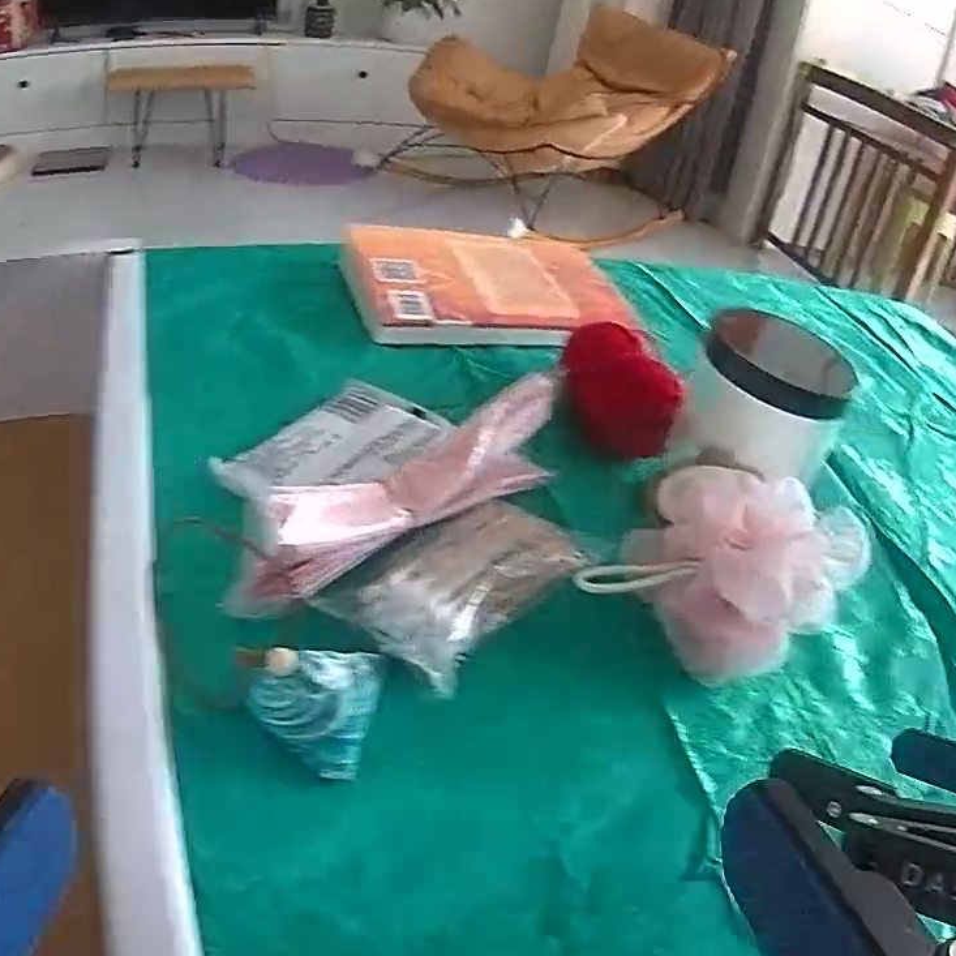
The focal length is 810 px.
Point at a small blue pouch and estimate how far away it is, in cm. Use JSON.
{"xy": [318, 714], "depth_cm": 27.2}
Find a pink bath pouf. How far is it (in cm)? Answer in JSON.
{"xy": [742, 570], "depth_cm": 31.2}
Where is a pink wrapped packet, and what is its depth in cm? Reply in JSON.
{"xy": [384, 511], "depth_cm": 34.0}
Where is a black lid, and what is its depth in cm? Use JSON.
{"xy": [780, 391], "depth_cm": 33.0}
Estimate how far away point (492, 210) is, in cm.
220.3
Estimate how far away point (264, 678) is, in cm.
27.5
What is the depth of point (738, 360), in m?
0.337
